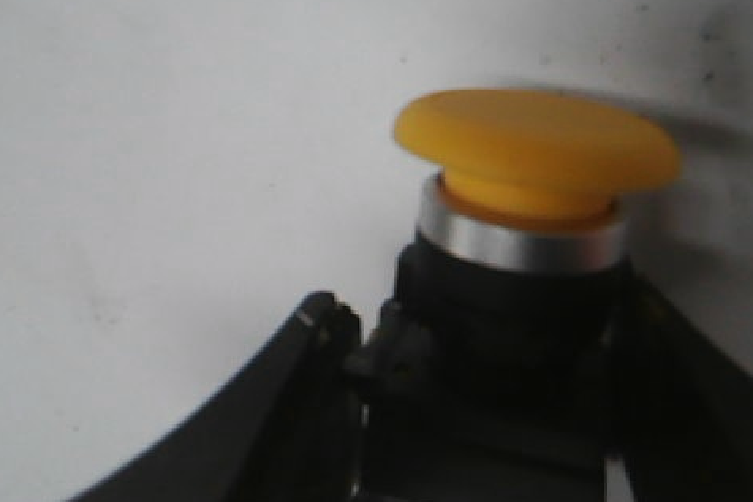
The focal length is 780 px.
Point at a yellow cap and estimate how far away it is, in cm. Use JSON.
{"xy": [522, 154], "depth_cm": 9.3}
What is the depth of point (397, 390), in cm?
9.8
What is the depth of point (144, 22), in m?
0.156
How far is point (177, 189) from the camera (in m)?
0.159
